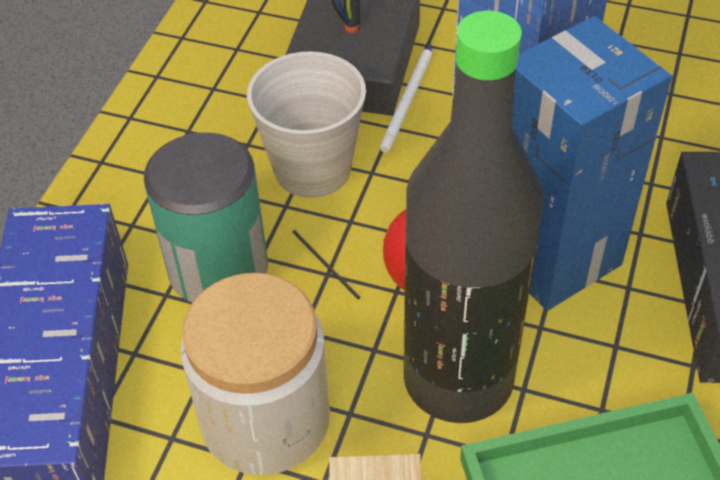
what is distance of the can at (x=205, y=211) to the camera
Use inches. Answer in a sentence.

The photo places the can at (x=205, y=211) at a depth of 27.8 inches.

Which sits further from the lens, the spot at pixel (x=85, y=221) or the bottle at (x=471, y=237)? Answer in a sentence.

Measured from the camera, the farther of the bottle at (x=471, y=237) and the spot at pixel (x=85, y=221) is the spot at pixel (x=85, y=221).

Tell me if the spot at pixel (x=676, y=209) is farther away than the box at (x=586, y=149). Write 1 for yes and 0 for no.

1

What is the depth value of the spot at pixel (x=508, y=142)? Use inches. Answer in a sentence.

The estimated depth of the spot at pixel (x=508, y=142) from the camera is 22.1 inches.

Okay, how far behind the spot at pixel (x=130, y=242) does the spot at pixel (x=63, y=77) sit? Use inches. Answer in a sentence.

The depth of the spot at pixel (x=63, y=77) minus the depth of the spot at pixel (x=130, y=242) comes out to 49.0 inches.

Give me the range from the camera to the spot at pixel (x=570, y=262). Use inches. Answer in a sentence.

The spot at pixel (x=570, y=262) has a depth from the camera of 29.5 inches.

